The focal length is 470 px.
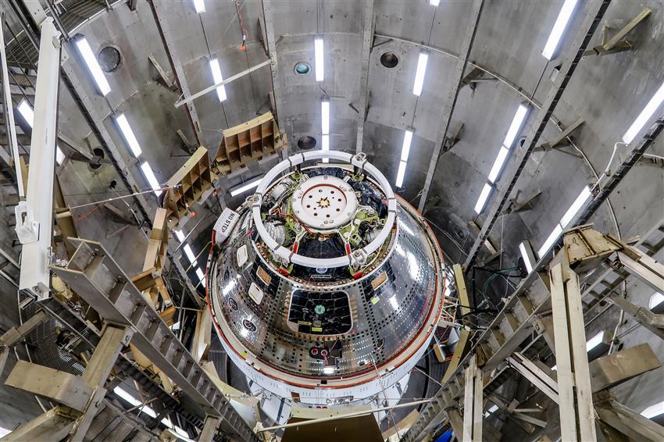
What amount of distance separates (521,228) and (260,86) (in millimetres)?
7164

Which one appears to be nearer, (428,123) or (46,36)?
(46,36)

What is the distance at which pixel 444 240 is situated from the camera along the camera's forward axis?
14172 mm

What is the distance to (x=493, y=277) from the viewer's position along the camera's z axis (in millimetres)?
12047

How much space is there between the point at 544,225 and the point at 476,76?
342 cm

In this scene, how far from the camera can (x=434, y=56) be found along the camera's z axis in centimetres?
1047

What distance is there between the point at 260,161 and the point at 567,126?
23.4ft

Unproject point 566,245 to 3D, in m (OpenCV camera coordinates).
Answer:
(2.44, 0.26, 4.85)

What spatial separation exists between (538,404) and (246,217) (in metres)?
6.49

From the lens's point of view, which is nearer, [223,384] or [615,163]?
[615,163]

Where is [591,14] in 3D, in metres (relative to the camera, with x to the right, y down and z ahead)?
(3.76, -2.99, 6.76)

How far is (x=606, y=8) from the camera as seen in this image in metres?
6.68

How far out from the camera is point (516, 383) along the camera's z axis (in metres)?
9.88

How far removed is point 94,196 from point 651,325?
9.27 m

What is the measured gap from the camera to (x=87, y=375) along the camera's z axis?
4.77m

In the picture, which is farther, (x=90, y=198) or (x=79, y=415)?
(x=90, y=198)

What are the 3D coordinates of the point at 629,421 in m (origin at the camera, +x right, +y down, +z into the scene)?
(3.18, 2.14, 4.99)

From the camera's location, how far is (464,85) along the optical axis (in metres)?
10.2

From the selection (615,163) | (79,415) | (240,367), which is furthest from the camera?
(240,367)

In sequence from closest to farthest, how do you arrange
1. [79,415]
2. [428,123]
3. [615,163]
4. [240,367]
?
[79,415]
[615,163]
[240,367]
[428,123]

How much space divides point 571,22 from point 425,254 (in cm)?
482

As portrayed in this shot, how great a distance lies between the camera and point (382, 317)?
8.27 metres

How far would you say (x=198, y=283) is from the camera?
13.3m
